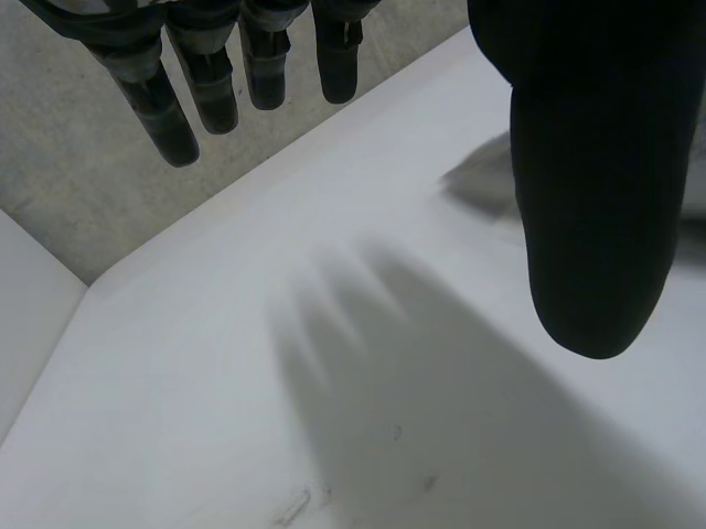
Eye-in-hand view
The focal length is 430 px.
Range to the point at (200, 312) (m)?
About 0.346 metres from the camera.
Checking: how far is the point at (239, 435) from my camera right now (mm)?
I'd estimate 208 millimetres.
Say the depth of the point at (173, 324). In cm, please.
Roughly 35.5 centimetres.
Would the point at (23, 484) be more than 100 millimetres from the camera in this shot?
Yes
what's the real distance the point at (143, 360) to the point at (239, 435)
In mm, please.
About 164 millimetres.
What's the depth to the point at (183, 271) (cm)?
Maybe 44.9 centimetres.
